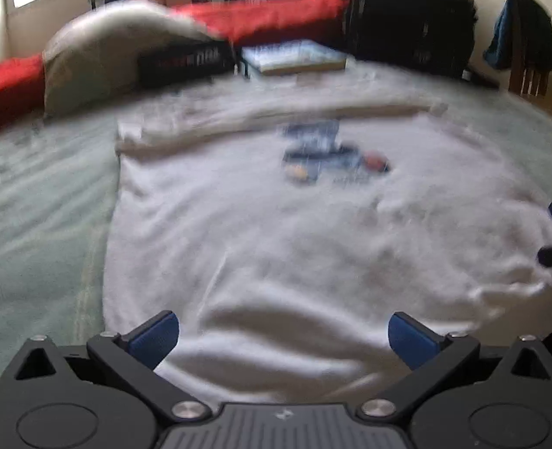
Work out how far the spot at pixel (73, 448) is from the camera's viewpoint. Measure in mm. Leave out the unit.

40

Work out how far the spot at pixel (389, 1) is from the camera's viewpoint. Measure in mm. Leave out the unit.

637

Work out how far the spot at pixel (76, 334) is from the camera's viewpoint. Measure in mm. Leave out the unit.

157

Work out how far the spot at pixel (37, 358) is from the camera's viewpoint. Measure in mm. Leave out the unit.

71

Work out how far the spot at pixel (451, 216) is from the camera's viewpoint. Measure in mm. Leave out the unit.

232

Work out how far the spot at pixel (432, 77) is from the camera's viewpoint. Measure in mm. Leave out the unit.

639

